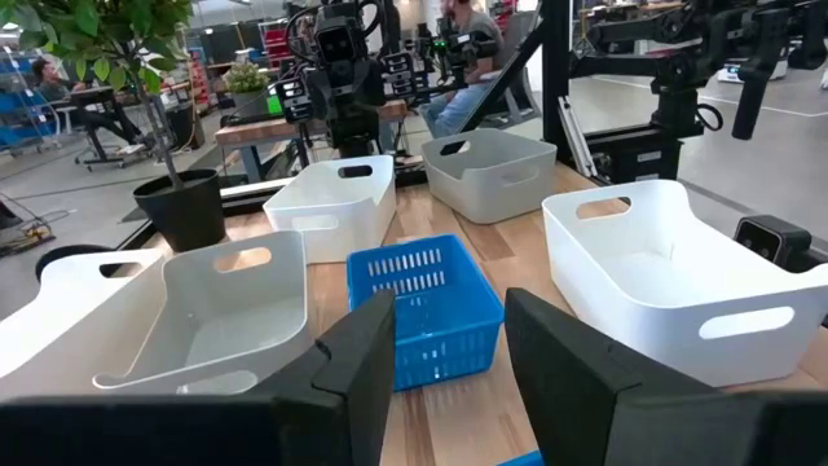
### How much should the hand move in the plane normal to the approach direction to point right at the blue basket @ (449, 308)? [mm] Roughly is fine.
20 millimetres to the right and 150 millimetres down.

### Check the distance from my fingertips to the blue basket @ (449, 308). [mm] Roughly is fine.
Approximately 303 millimetres.

